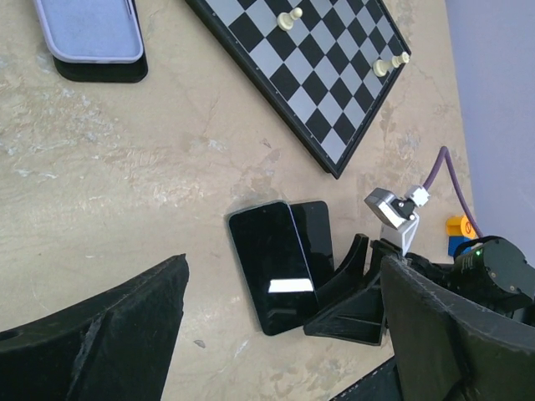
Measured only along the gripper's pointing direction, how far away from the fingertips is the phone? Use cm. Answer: 14.0
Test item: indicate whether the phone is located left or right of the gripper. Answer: left
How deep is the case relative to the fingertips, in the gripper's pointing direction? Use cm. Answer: 23.8
